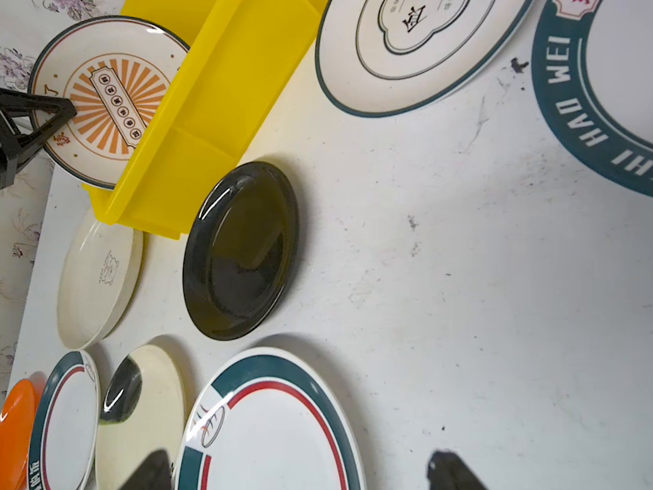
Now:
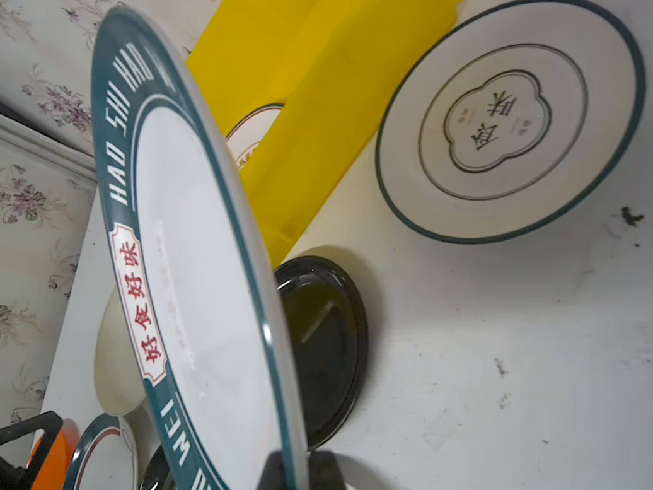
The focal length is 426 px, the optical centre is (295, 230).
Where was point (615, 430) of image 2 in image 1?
[504, 249]
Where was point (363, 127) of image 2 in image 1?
[300, 39]
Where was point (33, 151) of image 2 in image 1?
out of view
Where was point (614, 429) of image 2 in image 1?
[504, 248]
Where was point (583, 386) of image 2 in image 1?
[479, 219]
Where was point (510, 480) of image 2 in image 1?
[420, 314]
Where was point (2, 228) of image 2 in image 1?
out of view
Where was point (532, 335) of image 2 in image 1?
[438, 187]
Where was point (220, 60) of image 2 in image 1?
out of view
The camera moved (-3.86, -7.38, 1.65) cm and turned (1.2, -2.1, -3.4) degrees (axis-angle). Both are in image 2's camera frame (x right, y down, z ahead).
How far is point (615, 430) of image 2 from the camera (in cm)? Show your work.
In image 1: (504, 249)
Lens distortion: small, but non-square pixels can throw off triangulation
Depth by eye: about 21.7 cm
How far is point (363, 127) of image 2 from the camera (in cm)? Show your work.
In image 1: (300, 39)
Lens distortion: small, but non-square pixels can throw off triangulation
Depth by eye: about 39.1 cm
